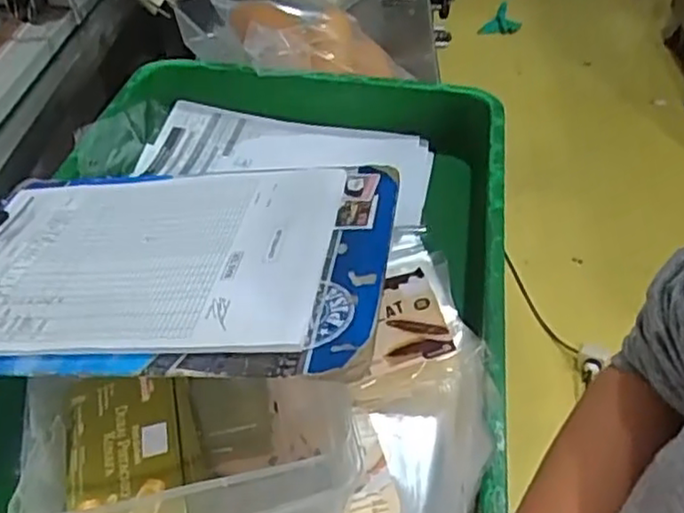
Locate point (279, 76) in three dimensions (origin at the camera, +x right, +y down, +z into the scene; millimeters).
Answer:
(-73, -211, 807)

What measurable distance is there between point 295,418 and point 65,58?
19.05 inches

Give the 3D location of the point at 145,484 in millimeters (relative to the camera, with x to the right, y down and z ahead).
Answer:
(-122, 141, 428)

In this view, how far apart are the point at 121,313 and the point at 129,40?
2.130 ft

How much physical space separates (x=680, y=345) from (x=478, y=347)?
0.598ft

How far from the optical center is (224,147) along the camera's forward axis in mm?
799

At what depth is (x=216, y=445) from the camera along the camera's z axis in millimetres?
486

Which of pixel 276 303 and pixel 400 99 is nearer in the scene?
pixel 276 303

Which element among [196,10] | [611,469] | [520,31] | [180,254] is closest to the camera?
[611,469]

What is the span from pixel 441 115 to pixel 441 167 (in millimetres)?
59

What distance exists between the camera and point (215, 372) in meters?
0.399

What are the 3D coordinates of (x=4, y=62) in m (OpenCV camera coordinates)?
(-0.353, -0.204, 0.724)

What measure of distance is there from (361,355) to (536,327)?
1.368 m

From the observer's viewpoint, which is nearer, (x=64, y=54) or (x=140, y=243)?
(x=140, y=243)

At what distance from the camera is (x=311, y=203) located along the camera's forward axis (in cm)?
53.8

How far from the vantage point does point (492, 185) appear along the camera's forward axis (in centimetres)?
65.9

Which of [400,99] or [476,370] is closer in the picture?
[476,370]

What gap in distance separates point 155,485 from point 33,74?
50.1 cm

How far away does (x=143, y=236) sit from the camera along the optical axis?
52.2cm

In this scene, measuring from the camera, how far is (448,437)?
19.63 inches

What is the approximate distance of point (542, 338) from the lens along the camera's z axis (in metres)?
1.668

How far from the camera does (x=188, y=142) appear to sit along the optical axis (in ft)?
2.637

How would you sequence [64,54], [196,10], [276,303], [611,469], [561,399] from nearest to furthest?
[611,469]
[276,303]
[64,54]
[196,10]
[561,399]
